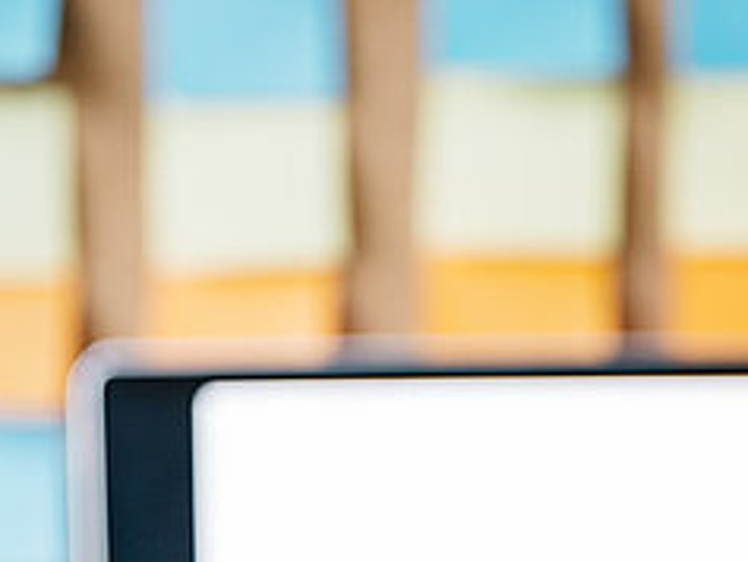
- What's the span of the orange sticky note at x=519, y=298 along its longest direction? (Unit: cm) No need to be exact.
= 8
